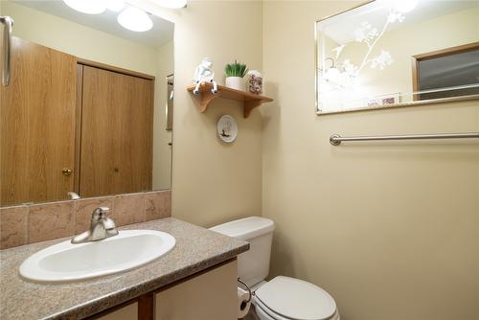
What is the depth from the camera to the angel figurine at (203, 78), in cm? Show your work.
Edge pixels: (210, 60), (210, 91)
True size across the line of sight ~ 16.6 cm
Size in the image = 91 - 60 = 31 px
Focal length ~ 230 px
Depth = focal length * true size / size in the image = 230 * 16.6 / 31 = 123.2 cm
